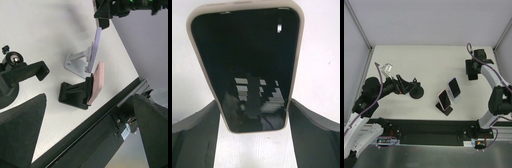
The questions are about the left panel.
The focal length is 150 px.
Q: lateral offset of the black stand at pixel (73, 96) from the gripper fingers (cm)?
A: Maybe 5.6 cm to the left.
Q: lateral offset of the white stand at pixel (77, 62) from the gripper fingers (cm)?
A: Maybe 5.1 cm to the left.
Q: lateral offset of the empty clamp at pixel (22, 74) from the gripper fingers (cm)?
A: Maybe 10.2 cm to the left.
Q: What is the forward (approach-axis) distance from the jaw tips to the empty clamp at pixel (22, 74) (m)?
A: I'd say 0.065 m.
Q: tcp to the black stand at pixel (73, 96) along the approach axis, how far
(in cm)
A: About 18.4 cm.
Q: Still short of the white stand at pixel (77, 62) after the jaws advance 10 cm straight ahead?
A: yes
